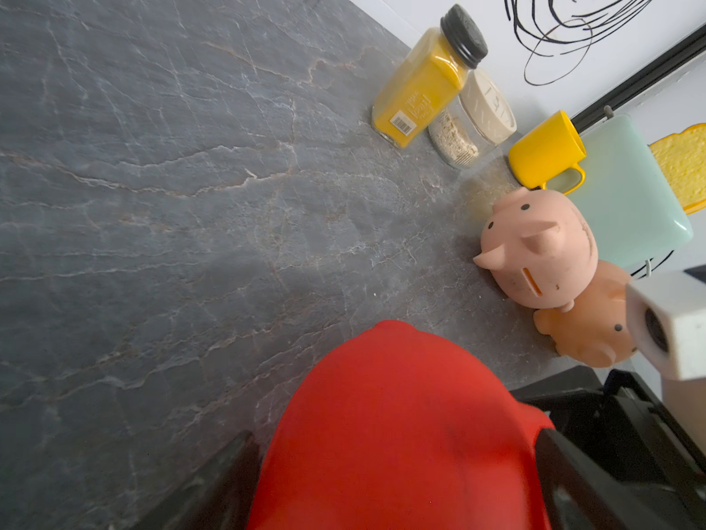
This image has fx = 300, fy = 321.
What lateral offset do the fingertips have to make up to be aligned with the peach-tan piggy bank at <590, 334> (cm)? 20.5 cm to the right
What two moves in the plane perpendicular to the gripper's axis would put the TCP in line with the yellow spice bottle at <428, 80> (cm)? 2.8 cm to the right; 10.7 cm up
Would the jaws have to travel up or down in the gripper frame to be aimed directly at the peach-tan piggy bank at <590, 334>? Down
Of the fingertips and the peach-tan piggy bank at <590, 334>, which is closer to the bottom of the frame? The fingertips
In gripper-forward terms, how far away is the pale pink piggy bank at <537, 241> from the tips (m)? 0.178 m
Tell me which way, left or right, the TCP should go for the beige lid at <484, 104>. Right
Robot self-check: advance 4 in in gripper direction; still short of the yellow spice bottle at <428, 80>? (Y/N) Y
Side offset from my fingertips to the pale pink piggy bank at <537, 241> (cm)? 12.4 cm to the right
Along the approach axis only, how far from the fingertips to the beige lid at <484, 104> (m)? 0.279 m
